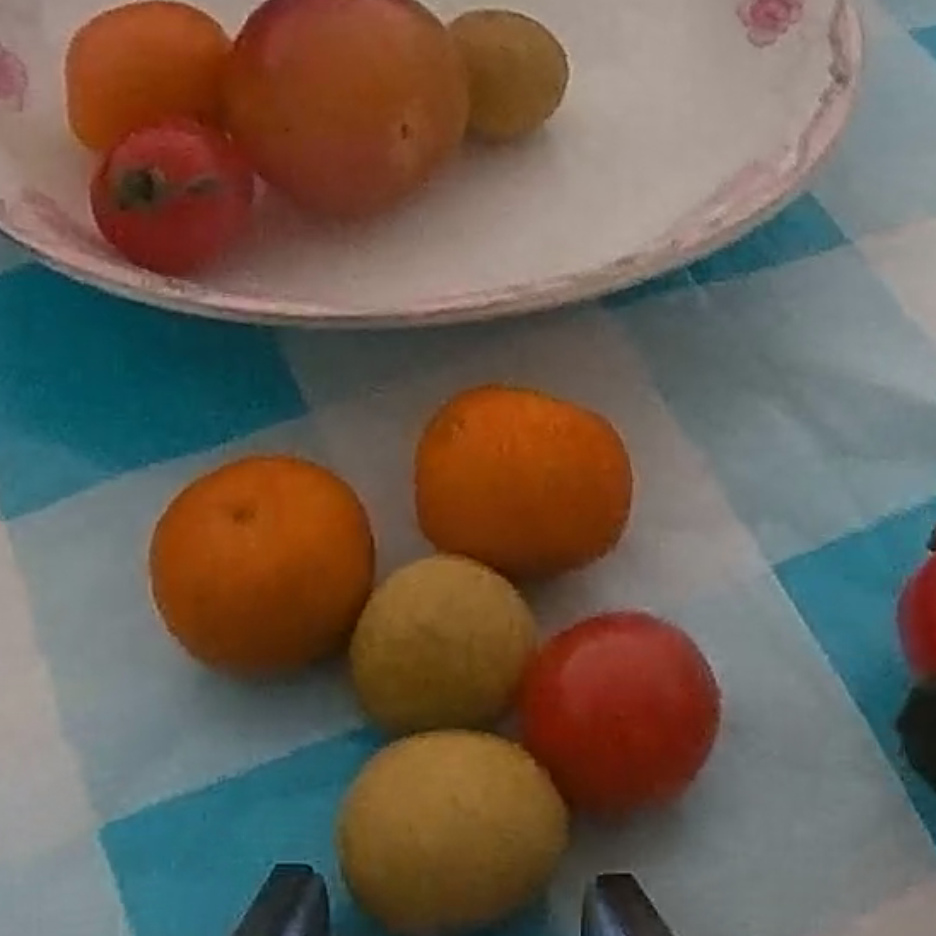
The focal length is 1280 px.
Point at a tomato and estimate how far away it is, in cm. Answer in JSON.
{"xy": [622, 699], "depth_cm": 16.9}
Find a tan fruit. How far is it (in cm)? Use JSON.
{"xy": [451, 830], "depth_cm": 16.0}
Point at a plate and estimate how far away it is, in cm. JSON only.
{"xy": [707, 29], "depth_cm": 25.0}
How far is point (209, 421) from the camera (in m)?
0.215
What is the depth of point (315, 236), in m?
0.222
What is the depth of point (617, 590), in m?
0.201
